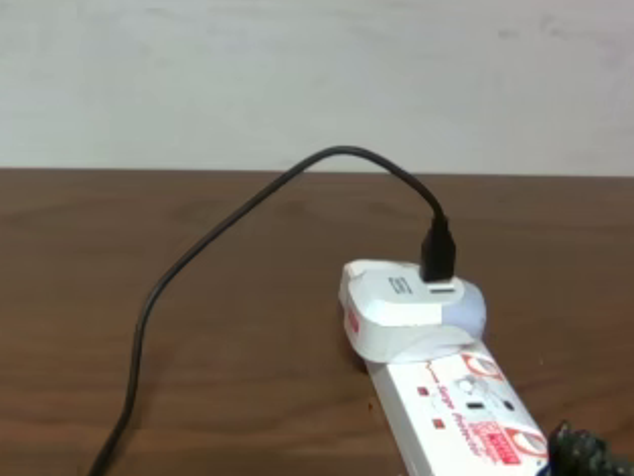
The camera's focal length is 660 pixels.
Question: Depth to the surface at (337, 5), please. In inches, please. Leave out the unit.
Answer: 22.5

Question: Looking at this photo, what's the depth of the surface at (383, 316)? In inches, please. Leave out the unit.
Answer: 13.7

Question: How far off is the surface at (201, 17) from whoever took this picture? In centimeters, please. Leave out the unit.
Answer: 55.4

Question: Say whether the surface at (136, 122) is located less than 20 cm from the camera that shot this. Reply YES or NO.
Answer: NO

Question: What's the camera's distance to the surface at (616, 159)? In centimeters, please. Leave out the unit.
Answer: 68.9

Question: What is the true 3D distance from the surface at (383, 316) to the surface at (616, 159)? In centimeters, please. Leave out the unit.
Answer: 43.7

